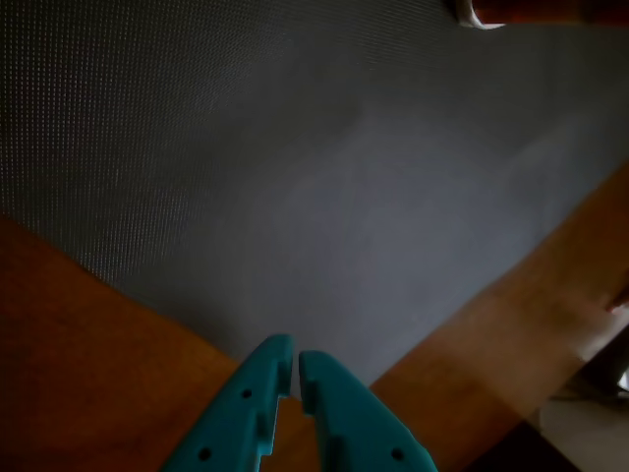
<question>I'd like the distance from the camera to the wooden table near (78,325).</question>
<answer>roughly 12.5 centimetres</answer>
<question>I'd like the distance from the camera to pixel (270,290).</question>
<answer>roughly 15.8 centimetres</answer>
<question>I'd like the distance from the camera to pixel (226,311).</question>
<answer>roughly 15.2 centimetres</answer>
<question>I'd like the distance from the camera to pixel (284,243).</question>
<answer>roughly 15.0 centimetres</answer>
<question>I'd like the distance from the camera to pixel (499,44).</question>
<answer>roughly 15.6 centimetres</answer>
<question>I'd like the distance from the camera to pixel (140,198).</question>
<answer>roughly 11.5 centimetres</answer>
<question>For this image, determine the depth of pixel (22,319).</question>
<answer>roughly 11.5 centimetres</answer>
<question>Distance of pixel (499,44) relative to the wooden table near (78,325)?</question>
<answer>roughly 21.5 centimetres</answer>
